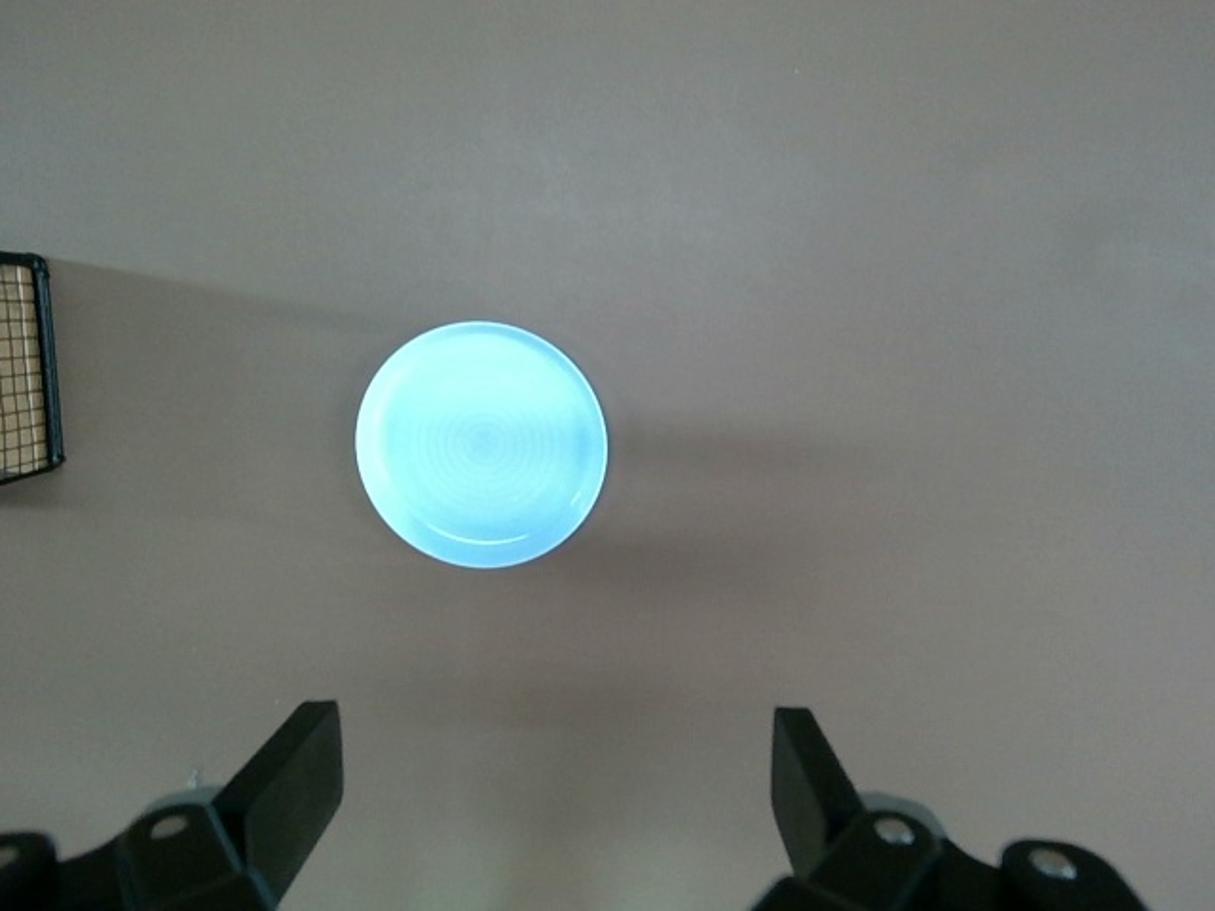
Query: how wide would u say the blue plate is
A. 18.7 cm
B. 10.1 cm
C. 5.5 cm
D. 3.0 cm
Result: A. 18.7 cm
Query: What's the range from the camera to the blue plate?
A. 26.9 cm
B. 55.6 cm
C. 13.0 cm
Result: B. 55.6 cm
